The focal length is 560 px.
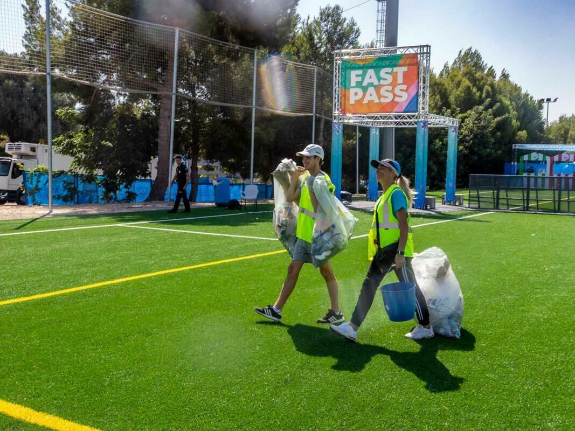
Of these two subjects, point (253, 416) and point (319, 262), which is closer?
point (253, 416)

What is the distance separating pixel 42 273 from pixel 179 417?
504cm

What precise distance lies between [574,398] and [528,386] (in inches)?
11.8

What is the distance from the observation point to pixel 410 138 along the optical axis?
45521 millimetres

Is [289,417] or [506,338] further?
[506,338]

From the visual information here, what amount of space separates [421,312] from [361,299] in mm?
555

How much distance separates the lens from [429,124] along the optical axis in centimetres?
2660

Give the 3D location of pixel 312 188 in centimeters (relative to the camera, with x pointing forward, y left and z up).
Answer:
(529, -24, 25)

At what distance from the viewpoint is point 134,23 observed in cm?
1963

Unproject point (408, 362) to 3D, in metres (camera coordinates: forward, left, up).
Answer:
(4.43, -0.96, -1.16)

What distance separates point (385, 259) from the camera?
4887 millimetres

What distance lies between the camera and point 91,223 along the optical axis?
14.1 metres

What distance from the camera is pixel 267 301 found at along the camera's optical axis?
20.6 feet

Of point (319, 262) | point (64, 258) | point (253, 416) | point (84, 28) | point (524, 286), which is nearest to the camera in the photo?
point (253, 416)

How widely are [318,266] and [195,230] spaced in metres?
8.25

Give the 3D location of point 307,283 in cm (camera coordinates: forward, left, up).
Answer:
(727, -26, -88)

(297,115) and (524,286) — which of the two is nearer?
(524,286)

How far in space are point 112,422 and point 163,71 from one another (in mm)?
21534

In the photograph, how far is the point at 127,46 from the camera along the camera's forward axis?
2023 cm

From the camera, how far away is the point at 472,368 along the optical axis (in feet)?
14.0

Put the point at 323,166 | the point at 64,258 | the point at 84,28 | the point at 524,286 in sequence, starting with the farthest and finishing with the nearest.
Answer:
1. the point at 323,166
2. the point at 84,28
3. the point at 64,258
4. the point at 524,286

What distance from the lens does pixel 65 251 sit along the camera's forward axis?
950 centimetres

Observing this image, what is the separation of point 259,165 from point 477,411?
27513mm
